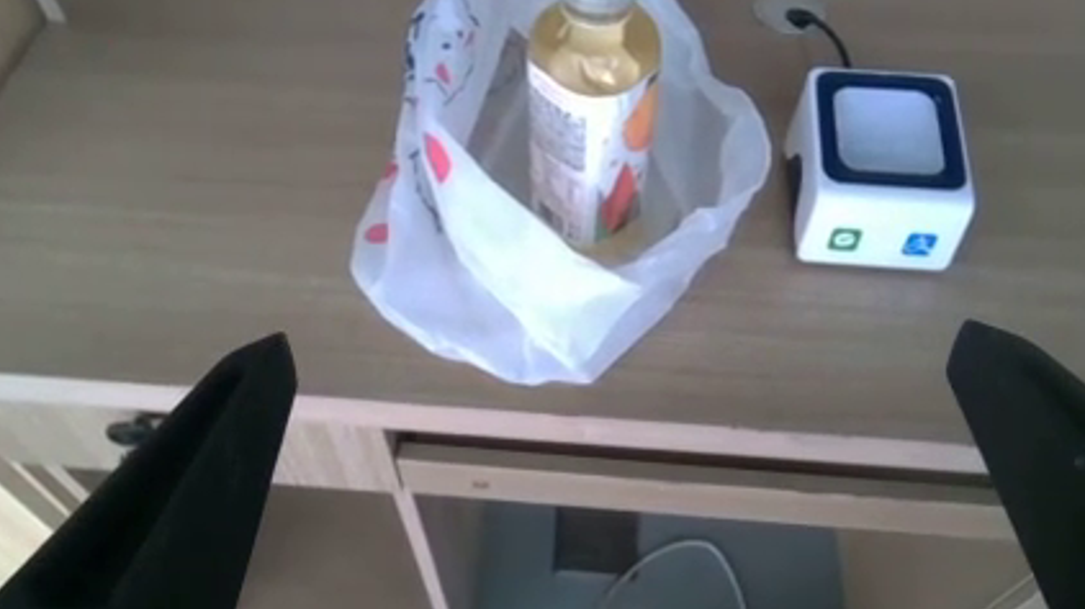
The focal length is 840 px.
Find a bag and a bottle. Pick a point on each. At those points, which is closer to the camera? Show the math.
Bag: at (469, 273), depth ≈ 46.4 cm
Bottle: at (595, 39), depth ≈ 41.1 cm
Comparison: 41.1 < 46.4
Closer: bottle
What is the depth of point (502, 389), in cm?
46.9
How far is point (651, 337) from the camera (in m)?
0.491
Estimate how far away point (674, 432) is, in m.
0.464
